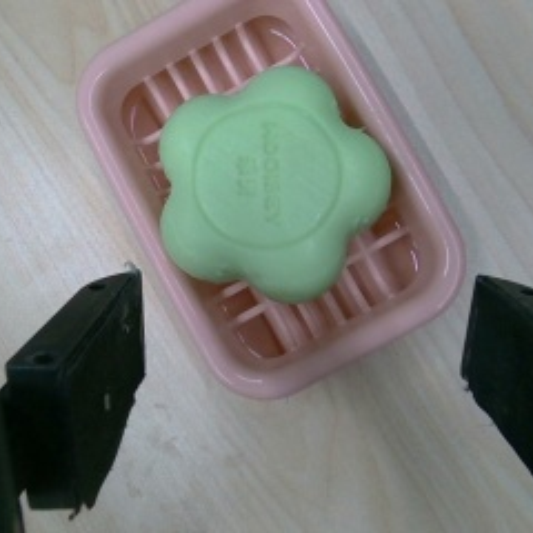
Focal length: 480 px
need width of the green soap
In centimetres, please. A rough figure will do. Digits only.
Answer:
6
